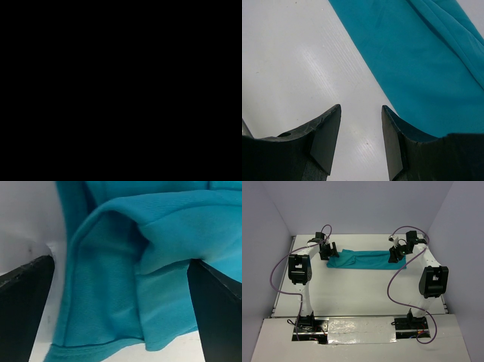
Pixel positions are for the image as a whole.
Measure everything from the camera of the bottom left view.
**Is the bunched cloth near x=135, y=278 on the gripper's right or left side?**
Right

